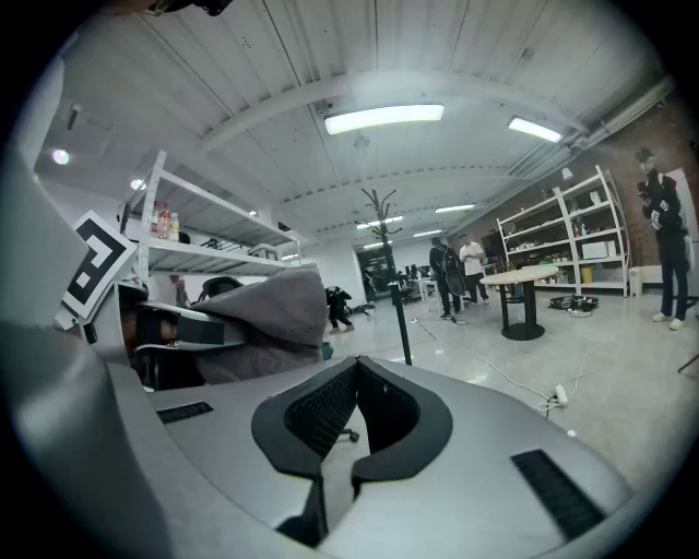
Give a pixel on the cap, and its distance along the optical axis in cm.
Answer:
(269, 318), 13.1 cm

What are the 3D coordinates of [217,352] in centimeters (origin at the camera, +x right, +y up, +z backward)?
(-12.3, -6.6, -11.2)

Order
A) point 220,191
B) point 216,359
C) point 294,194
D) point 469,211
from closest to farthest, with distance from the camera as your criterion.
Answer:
1. point 216,359
2. point 220,191
3. point 294,194
4. point 469,211

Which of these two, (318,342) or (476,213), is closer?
(318,342)

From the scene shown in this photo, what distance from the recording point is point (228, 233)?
1.454 m

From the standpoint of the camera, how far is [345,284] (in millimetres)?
5389

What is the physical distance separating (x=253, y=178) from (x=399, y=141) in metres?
2.185

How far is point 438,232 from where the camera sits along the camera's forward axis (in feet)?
16.732

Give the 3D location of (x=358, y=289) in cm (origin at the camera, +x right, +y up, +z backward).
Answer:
(5.7, -40.9, -535.7)

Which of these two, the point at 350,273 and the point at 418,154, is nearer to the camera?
the point at 418,154

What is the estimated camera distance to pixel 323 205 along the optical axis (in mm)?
3421

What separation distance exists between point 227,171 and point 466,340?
3.725 meters

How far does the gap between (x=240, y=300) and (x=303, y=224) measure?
4265 mm

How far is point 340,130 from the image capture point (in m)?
1.266

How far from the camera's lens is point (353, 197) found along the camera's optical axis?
3271 millimetres

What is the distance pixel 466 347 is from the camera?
165.0cm

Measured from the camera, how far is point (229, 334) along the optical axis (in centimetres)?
11.7

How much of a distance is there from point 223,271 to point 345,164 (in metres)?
2.231
